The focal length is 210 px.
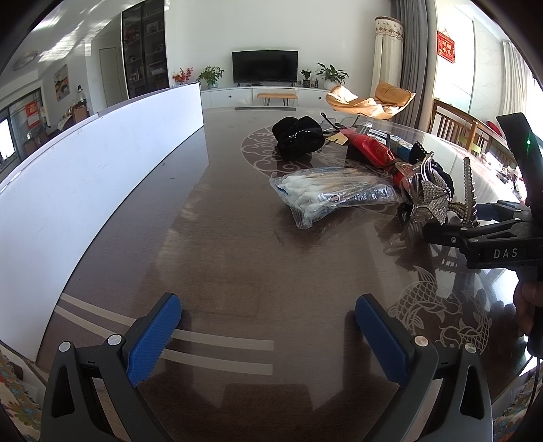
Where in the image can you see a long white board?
[85, 177]

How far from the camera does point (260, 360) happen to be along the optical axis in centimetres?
8.3

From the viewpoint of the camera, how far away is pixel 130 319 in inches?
3.69

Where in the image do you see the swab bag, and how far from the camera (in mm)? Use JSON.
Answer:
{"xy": [329, 196], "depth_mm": 142}

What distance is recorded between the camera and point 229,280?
0.115 meters

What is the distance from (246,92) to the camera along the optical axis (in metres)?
2.287

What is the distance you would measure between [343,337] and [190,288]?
87 millimetres

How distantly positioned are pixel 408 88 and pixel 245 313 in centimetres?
297.6

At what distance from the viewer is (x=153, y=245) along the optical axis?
13.5cm

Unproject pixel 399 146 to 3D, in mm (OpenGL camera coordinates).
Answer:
(228, 154, -279)

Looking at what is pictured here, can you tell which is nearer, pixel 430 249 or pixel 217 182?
pixel 430 249

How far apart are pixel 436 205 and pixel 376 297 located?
0.097 meters

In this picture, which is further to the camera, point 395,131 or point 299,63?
point 299,63

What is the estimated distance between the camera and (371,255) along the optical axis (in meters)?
0.127

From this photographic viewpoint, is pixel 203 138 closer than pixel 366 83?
Yes

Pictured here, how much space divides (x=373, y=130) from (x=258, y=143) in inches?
6.70

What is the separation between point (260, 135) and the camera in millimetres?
297

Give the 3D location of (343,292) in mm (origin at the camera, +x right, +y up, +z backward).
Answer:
(43, -31, -108)

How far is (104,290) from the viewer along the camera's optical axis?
0.106 meters
